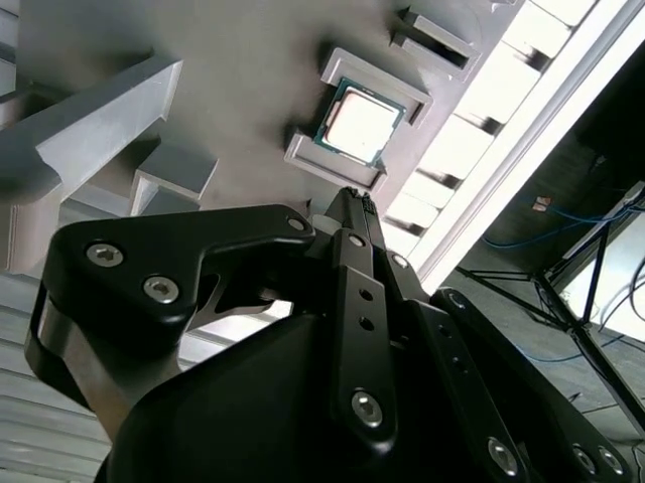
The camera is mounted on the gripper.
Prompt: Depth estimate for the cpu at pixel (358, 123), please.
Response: Around 210 mm.

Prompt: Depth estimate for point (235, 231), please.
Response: Around 99 mm.

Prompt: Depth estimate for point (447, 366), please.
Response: Around 81 mm.

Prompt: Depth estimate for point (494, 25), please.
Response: Around 196 mm.

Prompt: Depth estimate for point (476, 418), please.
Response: Around 71 mm.

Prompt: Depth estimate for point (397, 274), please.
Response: Around 120 mm.

